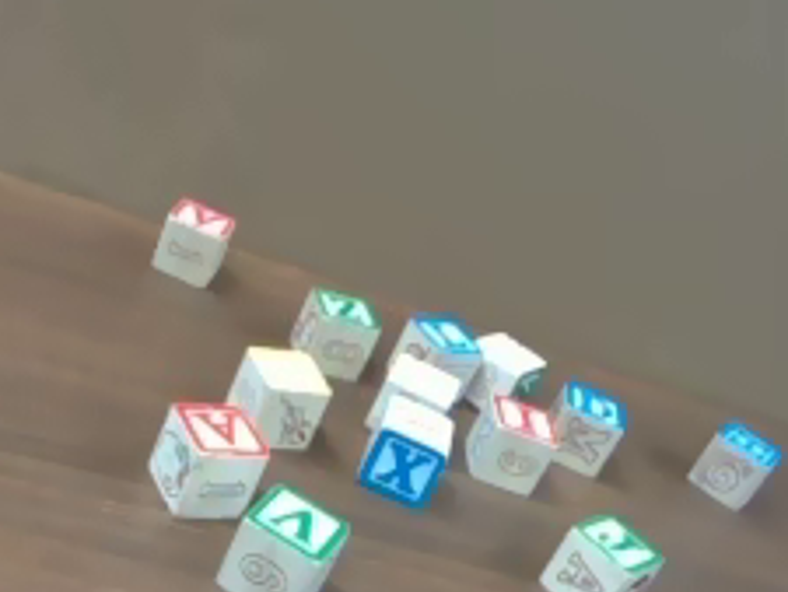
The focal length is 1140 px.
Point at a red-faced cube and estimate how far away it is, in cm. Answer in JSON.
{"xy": [516, 432], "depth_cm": 50.0}
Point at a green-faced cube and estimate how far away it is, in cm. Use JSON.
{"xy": [600, 569], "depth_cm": 44.3}
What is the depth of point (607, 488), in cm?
54.5
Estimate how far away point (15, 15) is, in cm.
56.7
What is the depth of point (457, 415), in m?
0.544
